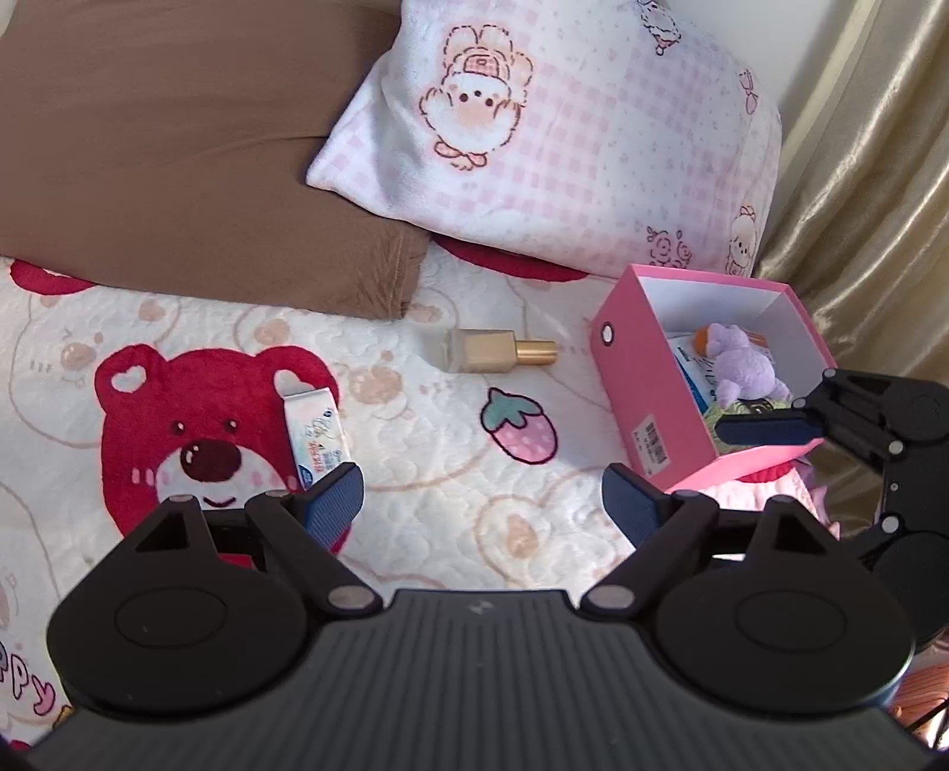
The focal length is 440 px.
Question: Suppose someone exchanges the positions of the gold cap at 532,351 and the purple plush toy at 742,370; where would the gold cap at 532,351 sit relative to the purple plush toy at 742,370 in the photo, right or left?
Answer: right

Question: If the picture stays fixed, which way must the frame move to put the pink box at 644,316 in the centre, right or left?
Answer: right

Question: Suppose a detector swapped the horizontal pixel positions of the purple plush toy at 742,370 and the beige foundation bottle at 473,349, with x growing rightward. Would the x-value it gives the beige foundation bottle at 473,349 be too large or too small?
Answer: too large

